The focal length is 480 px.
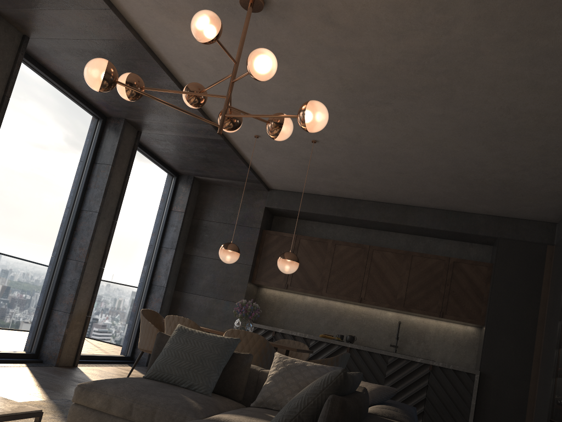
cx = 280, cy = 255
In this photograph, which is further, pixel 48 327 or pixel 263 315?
pixel 263 315

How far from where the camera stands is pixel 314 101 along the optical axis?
9.50 ft

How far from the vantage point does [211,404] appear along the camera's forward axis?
9.84 feet

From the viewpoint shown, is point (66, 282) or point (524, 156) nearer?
point (524, 156)

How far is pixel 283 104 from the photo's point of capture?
477 cm

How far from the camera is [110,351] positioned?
681 cm

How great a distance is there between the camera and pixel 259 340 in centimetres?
429

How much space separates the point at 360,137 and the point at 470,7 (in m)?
2.18

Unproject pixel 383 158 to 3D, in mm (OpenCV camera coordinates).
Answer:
(1176, -1107, 5539)

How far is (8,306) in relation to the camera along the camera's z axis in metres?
5.04

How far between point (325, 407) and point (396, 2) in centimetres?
260

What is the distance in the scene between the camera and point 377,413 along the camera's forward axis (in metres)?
2.45

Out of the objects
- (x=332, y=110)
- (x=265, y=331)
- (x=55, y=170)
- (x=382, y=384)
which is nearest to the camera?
(x=332, y=110)

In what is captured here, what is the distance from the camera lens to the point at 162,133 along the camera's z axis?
6.11 meters

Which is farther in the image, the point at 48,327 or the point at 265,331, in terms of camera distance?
the point at 265,331

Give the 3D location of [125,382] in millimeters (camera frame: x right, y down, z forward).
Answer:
(-969, 791, 3017)

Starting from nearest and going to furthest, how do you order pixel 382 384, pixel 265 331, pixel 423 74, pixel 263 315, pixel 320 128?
pixel 320 128
pixel 423 74
pixel 382 384
pixel 265 331
pixel 263 315

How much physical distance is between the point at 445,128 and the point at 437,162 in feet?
2.75

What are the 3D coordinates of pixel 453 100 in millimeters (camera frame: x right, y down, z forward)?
(1442, -1294, 4061)

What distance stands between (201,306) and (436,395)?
3624 mm

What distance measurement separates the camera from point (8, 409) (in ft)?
6.70

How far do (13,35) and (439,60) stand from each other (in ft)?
12.0

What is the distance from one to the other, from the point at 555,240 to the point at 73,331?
616cm
